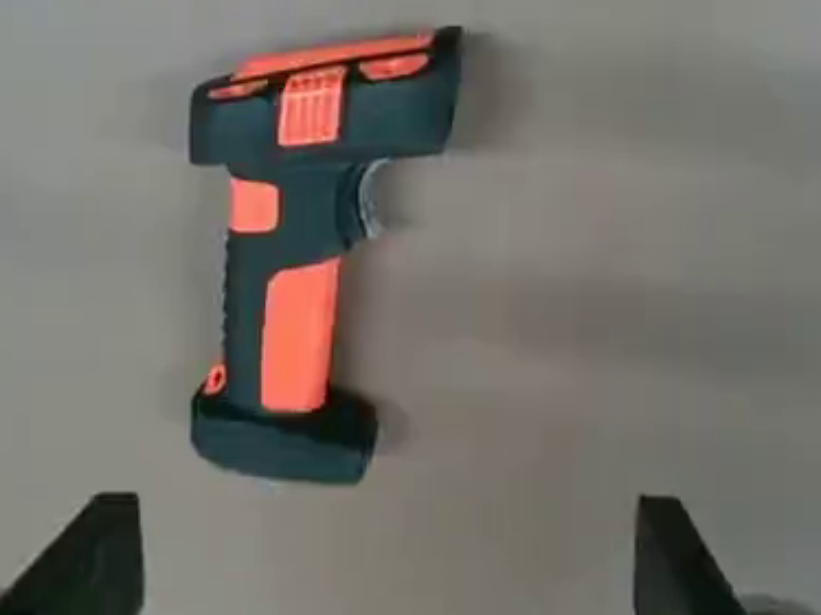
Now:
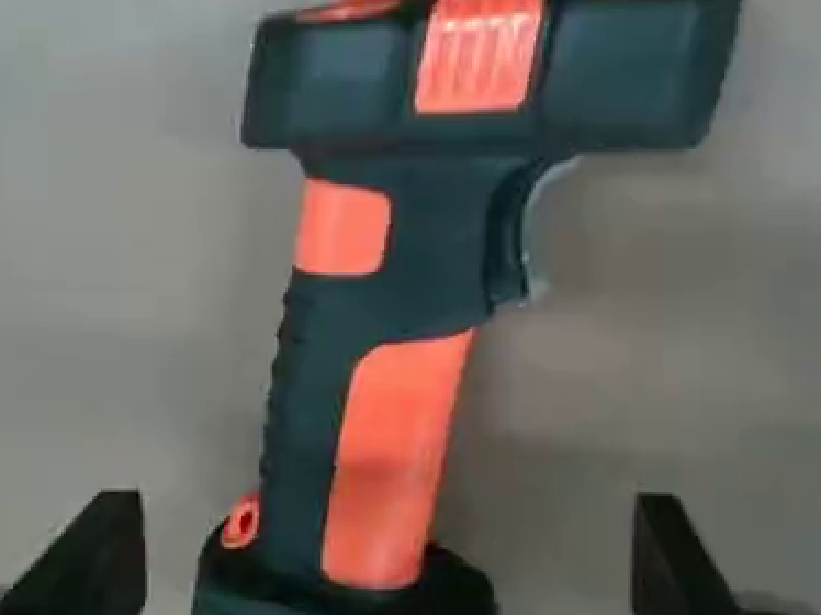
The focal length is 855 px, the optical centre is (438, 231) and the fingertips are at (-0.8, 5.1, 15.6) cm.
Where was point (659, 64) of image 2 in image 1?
[408, 113]
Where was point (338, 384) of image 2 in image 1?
[260, 295]
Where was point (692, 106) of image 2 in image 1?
[433, 133]
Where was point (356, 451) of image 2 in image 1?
[274, 334]
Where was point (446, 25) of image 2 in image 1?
[291, 96]
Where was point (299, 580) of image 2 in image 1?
[250, 410]
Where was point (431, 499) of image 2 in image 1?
[326, 359]
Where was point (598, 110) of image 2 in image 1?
[377, 140]
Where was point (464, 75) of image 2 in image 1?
[303, 124]
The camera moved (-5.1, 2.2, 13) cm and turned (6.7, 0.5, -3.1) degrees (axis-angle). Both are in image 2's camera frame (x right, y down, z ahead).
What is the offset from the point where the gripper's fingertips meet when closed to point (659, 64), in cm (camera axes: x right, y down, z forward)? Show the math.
In image 1: (408, 113)
Lens distortion: small
With the camera's turn undone = (408, 113) rotated by (-6.7, -0.5, 3.1) degrees = (405, 212)
Shift in x = 405 - 659 = -254 px
Pixels from centre = 405 - 438 = -33 px
Depth = (focal length × move right - pixels from centre × move ahead) / shift = (855 × (-5.1) - (-33) × 13) / (-254) = (-4360.5 - (-429)) / (-254) = -3931.5 / (-254) = 15.5 cm
Right of the camera = (x - centre x) × depth / focal length = (659 - 438) × 15.5 / 855 = 4.0 cm
Down from the camera = (y - centre y) × depth / focal length = (64 - 231) × 15.5 / 855 = -3.0 cm
From the fingertips = (right, down, depth) - fingertips = (4.0, -3.0, 15.5) - (-0.8, 5.1, 15.6) = (4.8, -8.1, -0.1) cm
Between the fingers? no
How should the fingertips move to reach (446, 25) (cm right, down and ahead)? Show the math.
In image 1: (291, 96)
Lens distortion: small
With the camera's turn undone = (291, 96) rotated by (-6.7, -0.5, 3.1) degrees = (290, 189)
Shift in y = 189 - 25 = 164 px
Pixels from centre = 189 - 231 = -42 px
Depth = (focal length × move down - pixels from centre × move ahead) / shift = (855 × 2.2 - (-42) × 13) / 164 = (1881 - (-546)) / 164 = 2427 / 164 = 14.8 cm
Right of the camera = (x - centre x) × depth / focal length = (446 - 438) × 14.8 / 855 = 0.1 cm
Down from the camera = (y - centre y) × depth / focal length = (25 - 231) × 14.8 / 855 = -3.6 cm
From the fingertips = (right, down, depth) - fingertips = (0.1, -3.6, 14.8) - (-0.8, 5.1, 15.6) = (0.9, -8.7, -0.8) cm
Between the fingers? no
